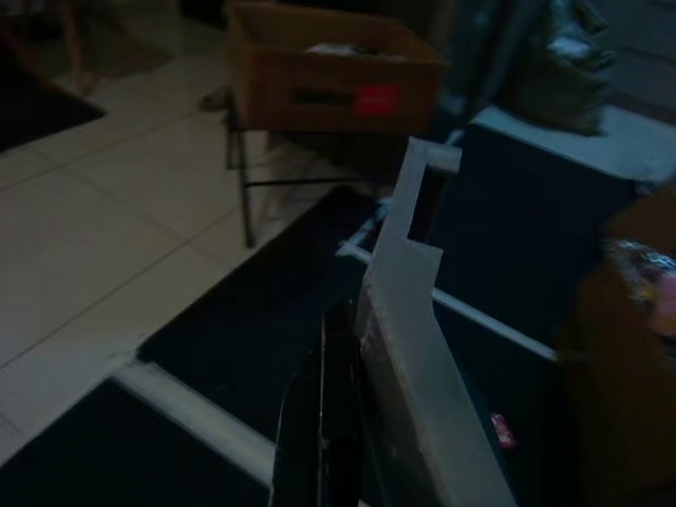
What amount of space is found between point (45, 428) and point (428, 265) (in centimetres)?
95.2

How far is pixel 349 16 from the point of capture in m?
1.114

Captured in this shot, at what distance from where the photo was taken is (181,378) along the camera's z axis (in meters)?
0.887

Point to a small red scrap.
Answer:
(501, 432)

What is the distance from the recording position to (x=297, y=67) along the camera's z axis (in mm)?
869

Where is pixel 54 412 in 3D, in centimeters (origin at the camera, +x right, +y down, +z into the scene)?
(-55.1, 31.8, 83.6)

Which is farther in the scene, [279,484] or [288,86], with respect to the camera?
[288,86]

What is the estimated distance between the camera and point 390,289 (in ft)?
0.267

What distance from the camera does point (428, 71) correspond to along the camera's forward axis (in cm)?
93.5

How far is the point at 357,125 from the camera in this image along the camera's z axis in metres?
0.984

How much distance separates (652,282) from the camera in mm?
815

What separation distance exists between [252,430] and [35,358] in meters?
0.496

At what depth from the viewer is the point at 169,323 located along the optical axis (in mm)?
989

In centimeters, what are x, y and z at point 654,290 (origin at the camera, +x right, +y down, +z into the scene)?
(58.6, 7.9, 80.1)

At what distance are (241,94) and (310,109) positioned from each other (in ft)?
0.486

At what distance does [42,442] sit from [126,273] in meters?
0.435

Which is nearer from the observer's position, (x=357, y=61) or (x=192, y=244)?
(x=357, y=61)

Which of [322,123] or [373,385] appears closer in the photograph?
[373,385]
